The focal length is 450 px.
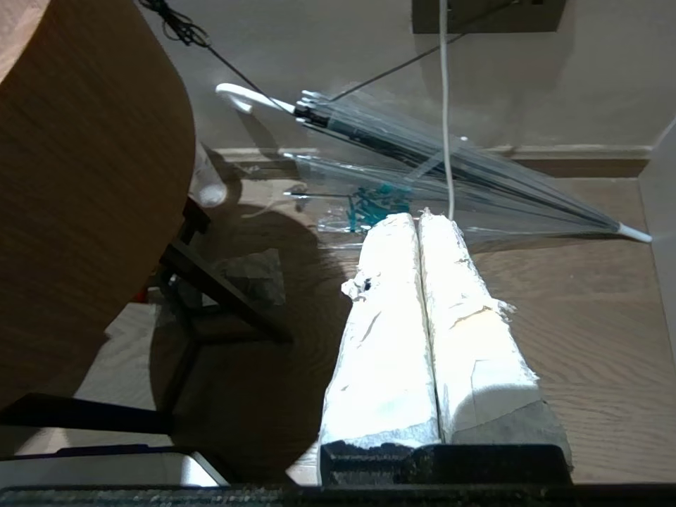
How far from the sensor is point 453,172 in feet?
2.262

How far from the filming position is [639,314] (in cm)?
70.4

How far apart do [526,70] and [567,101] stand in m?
0.100

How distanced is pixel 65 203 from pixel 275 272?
58.3cm

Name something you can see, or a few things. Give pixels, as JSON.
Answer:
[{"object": "clear folded umbrella", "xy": [458, 162]}]

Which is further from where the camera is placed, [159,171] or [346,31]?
[346,31]

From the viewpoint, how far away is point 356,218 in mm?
769

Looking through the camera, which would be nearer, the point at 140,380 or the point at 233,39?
the point at 233,39

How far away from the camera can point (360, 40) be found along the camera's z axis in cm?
58.8

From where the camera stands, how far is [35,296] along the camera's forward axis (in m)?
0.270

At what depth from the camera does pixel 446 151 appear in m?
0.672

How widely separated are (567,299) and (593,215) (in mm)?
150

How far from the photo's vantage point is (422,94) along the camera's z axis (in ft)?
2.193

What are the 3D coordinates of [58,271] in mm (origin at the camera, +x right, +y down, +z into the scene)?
(-162, 11, 274)

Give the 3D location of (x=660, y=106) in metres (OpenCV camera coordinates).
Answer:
(0.486, -0.222, 0.638)

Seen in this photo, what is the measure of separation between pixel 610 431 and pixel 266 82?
742mm

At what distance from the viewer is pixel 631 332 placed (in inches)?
27.46

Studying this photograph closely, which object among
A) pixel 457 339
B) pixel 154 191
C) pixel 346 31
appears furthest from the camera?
pixel 346 31
